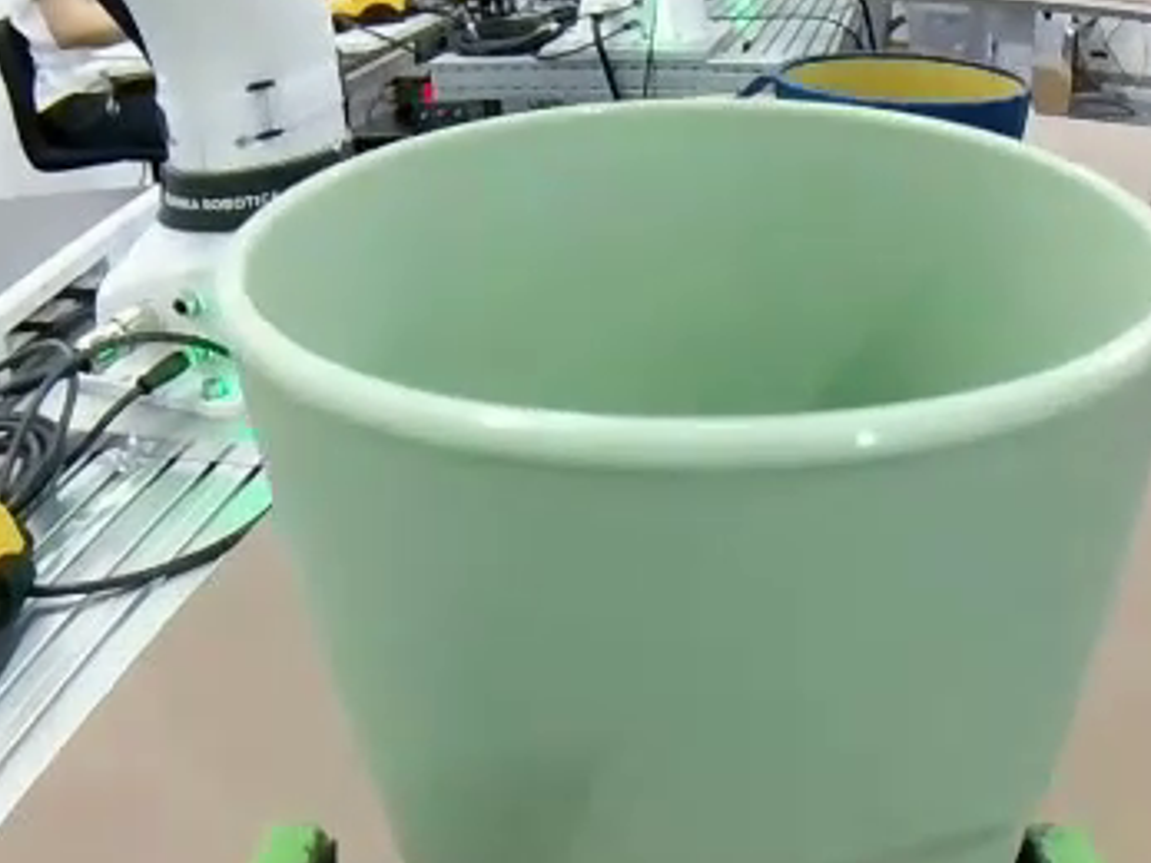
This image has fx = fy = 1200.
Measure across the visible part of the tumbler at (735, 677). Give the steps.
Physical size ≈ 7.0 cm
Edges: (293, 554), (1053, 767)
Apparent size = sqrt((1053 - 293)^2 + (767 - 554)^2) = 789 px
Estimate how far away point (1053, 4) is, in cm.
140.5
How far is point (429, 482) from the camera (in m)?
0.08
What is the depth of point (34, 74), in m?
2.14
